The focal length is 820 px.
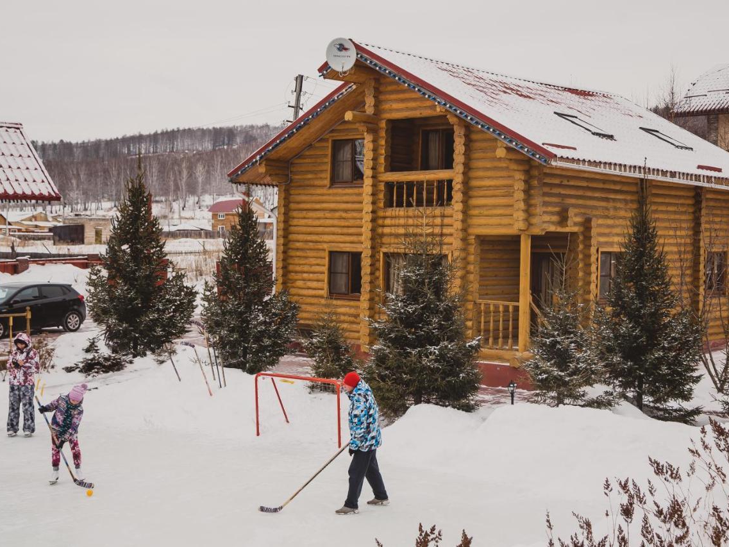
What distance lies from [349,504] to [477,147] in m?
9.59

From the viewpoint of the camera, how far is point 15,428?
44.9ft

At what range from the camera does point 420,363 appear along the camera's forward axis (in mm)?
13402

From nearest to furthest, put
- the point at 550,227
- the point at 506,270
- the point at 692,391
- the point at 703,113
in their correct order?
1. the point at 692,391
2. the point at 550,227
3. the point at 506,270
4. the point at 703,113

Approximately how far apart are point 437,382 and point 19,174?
11.8 metres

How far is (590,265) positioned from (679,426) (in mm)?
6681

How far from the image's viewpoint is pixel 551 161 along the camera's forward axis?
49.8 ft

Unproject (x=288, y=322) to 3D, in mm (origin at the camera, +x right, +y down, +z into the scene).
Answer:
(-1599, 1029, 17327)

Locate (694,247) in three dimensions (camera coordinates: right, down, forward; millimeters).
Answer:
(8373, -651, 20909)

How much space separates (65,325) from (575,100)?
1647 centimetres

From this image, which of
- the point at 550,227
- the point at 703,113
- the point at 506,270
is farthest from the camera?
the point at 703,113

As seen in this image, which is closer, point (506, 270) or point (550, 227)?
point (550, 227)

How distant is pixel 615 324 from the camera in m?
13.8

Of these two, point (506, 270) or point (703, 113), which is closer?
point (506, 270)

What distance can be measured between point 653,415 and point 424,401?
3.84 metres

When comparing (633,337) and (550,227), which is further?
(550,227)

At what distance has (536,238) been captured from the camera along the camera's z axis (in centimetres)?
1995

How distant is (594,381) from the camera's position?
13.1m

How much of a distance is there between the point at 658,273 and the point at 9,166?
48.0ft

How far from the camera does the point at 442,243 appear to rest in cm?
1436

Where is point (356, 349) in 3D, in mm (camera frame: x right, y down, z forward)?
(-183, 1794, 19468)

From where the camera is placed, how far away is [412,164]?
1950cm

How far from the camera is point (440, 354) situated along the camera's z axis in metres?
13.4
